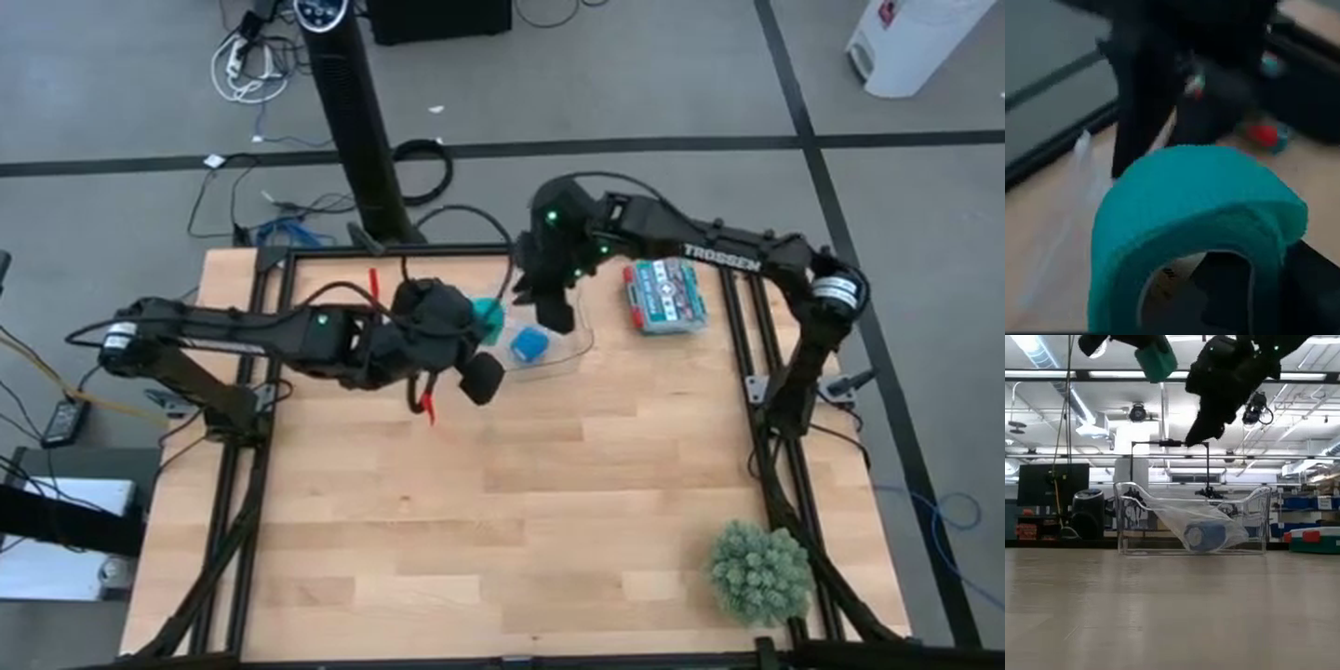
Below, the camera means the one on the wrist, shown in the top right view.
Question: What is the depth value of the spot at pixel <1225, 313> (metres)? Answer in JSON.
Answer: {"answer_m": 0.062}

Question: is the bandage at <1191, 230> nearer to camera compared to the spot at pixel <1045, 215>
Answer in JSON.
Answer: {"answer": true}

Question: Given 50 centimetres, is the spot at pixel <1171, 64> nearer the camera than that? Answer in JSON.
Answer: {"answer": true}

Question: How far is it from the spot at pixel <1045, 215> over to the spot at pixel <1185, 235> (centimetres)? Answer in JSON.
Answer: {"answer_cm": 40.8}

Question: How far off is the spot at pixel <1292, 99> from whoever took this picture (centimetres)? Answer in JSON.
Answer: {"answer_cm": 18.0}

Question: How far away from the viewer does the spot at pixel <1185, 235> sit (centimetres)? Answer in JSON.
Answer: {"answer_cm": 8.6}

